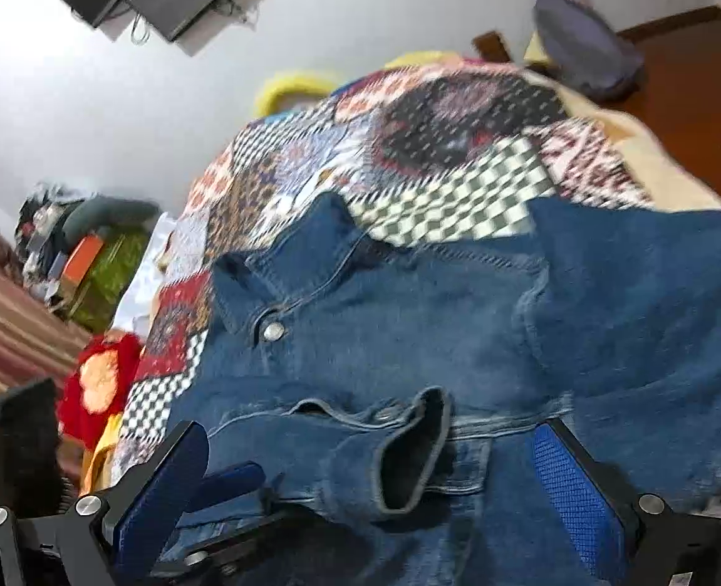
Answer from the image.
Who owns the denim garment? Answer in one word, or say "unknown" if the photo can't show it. Unknown
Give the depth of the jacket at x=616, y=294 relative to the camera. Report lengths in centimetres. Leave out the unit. 17.1
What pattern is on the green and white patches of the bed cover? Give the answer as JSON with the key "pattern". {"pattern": "checkered"}
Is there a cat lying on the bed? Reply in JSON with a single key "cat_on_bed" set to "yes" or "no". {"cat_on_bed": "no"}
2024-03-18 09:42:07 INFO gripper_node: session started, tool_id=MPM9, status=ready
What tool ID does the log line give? The tool ID in the log line is MPM9.
